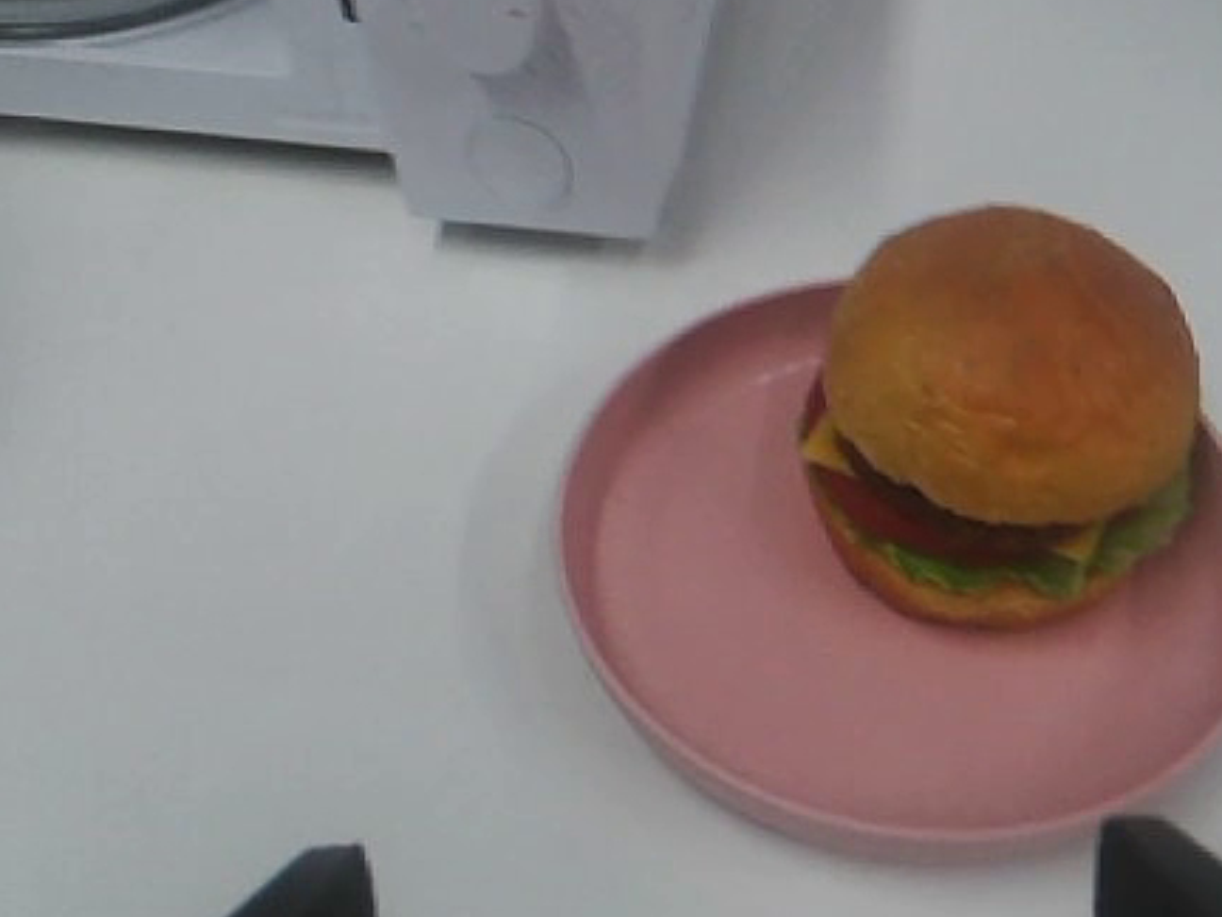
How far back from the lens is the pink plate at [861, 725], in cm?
40.6 cm.
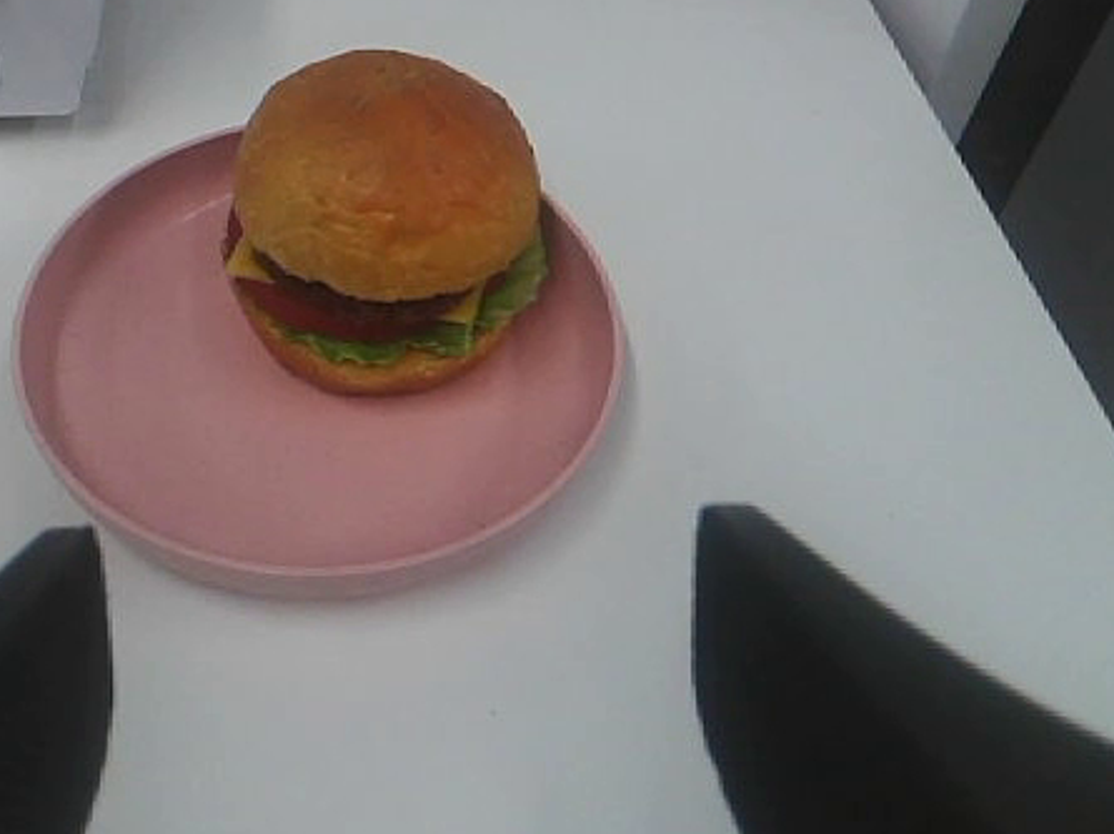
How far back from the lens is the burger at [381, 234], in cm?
38.7 cm.
